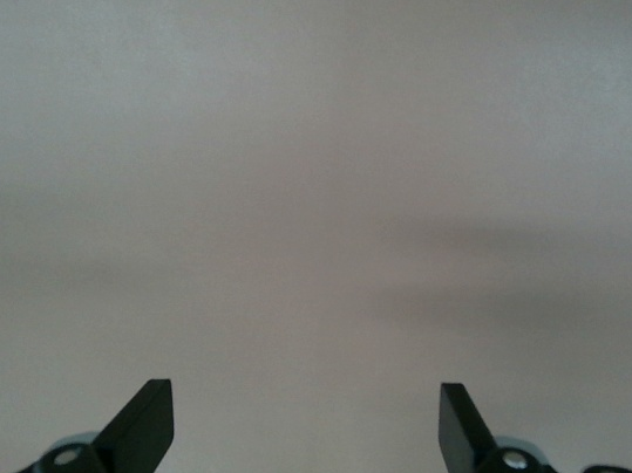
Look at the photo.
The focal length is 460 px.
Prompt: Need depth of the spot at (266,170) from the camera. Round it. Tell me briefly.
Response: Approximately 0.52 meters.

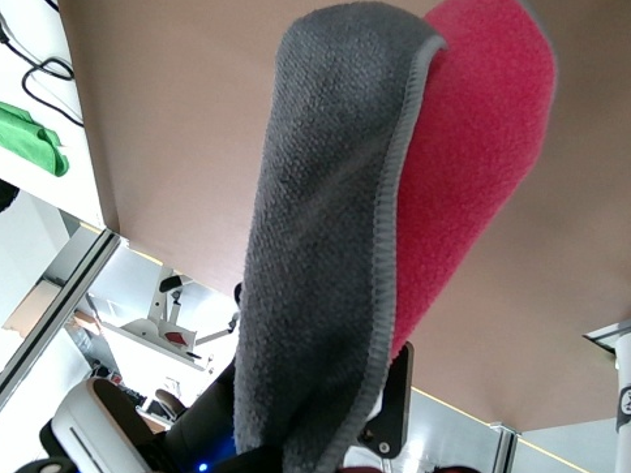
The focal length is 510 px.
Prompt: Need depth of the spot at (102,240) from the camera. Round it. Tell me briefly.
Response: Approximately 1.24 meters.

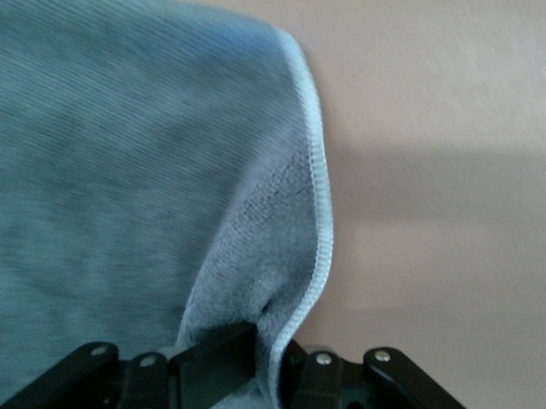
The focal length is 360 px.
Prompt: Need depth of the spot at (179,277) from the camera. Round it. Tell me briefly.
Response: Approximately 0.15 meters.

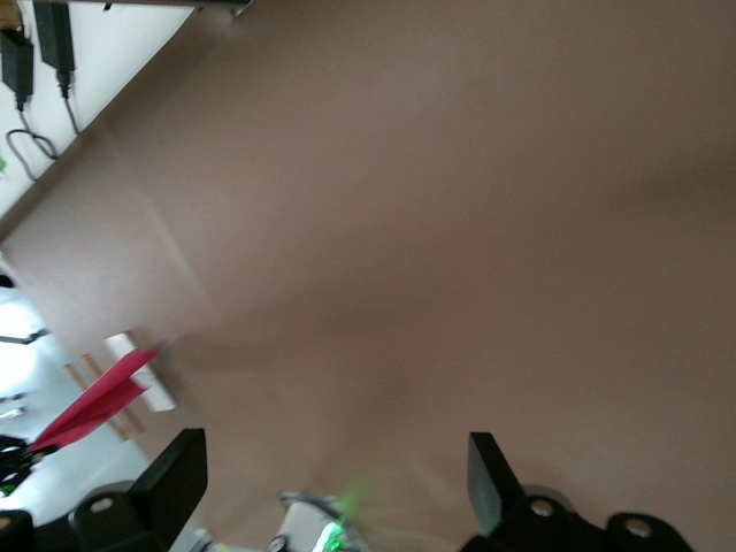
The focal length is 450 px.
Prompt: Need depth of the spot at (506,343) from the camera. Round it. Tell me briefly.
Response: Approximately 0.62 meters.

